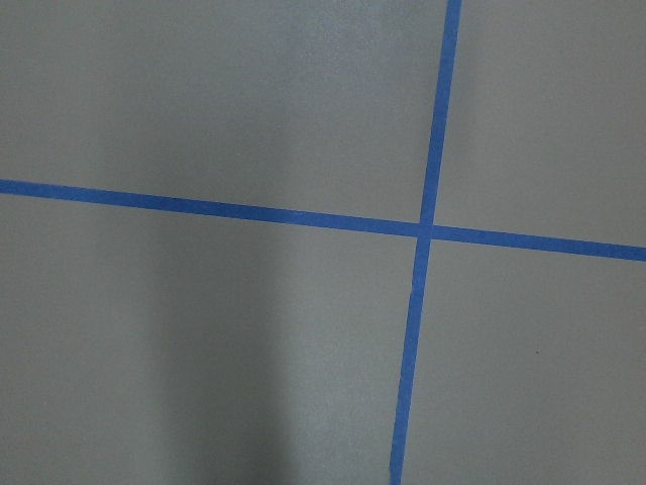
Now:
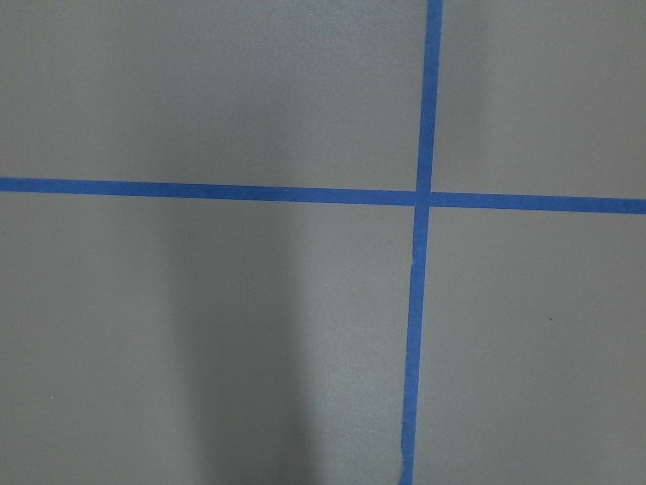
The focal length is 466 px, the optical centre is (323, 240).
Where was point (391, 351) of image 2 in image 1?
[385, 374]
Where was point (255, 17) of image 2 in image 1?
[279, 49]
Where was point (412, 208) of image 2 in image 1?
[414, 239]
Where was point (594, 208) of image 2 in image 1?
[583, 251]
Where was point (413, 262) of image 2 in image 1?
[412, 290]
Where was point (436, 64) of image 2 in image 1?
[446, 106]
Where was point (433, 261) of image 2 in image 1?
[431, 290]
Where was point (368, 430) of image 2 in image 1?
[359, 451]
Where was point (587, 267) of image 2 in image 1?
[574, 305]
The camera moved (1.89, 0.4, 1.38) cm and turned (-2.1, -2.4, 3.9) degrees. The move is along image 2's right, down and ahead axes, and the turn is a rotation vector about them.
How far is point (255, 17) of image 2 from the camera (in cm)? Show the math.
Same point in image 1: (279, 49)
Lens distortion: small
Without the rotation = (279, 49) rotated by (2.1, 2.4, -3.9) degrees = (284, 32)
Disparity in x = 284 - 255 = 29 px
Pixels from centre = 284 - 323 = -39 px
Depth = (focal length * move right - pixels from centre * move ahead) / disparity = (466 * 1.89 - (-39) * 1.38) / 29 = (880.74 - (-53.82)) / 29 = 934.56 / 29 = 32.2 cm
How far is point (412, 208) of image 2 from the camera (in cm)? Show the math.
Same point in image 1: (414, 239)
Lens distortion: small
Without the rotation = (414, 239) rotated by (2.1, 2.4, -3.9) degrees = (434, 215)
Disparity in x = 434 - 412 = 22 px
Pixels from centre = 434 - 323 = 111 px
Depth = (focal length * move right - pixels from centre * move ahead) / disparity = (466 * 1.89 - 111 * 1.38) / 22 = (880.74 - 153.18) / 22 = 727.56 / 22 = 33.1 cm
